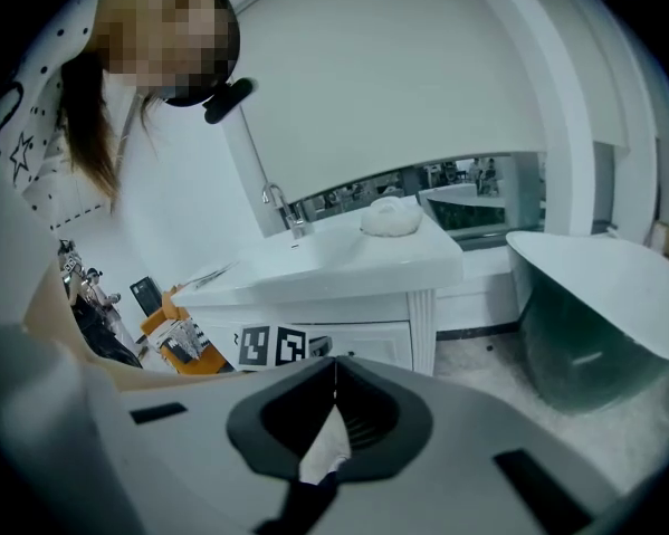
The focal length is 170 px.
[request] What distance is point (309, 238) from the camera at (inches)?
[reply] 27.8 inches
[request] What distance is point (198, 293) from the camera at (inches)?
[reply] 17.2 inches
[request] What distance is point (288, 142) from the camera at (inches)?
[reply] 30.1 inches
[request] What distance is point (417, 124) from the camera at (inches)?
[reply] 22.2 inches
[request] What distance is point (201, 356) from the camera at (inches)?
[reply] 33.9 inches
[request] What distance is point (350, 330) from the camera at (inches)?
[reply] 13.3 inches
